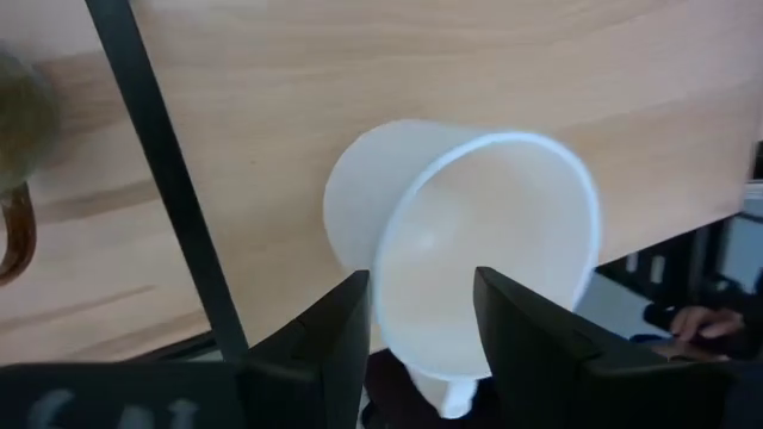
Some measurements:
### In the image, to move the white cup to the brownish-gold mug, is the direction down or up?
up

### Given the brownish-gold mug, is the white cup left or right of it in the image?
right

### To end up at the white cup, should the black bar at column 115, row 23 be nudged left or right?
right

